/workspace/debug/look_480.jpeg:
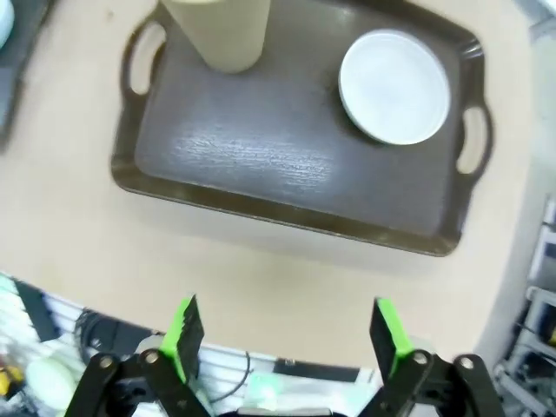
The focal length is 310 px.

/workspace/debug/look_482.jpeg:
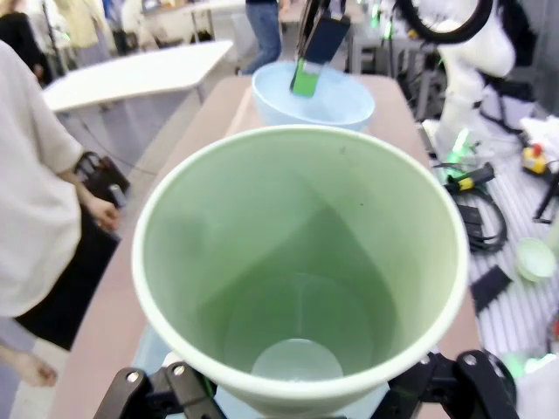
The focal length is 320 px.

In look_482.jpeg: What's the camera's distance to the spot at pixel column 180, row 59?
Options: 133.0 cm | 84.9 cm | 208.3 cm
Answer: 133.0 cm
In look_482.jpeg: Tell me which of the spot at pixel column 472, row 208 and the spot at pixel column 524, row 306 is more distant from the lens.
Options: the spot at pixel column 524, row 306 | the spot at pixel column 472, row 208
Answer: the spot at pixel column 472, row 208
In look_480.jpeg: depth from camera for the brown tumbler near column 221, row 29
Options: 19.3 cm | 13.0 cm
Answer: 19.3 cm
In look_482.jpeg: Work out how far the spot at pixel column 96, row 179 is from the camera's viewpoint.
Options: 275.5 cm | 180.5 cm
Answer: 180.5 cm
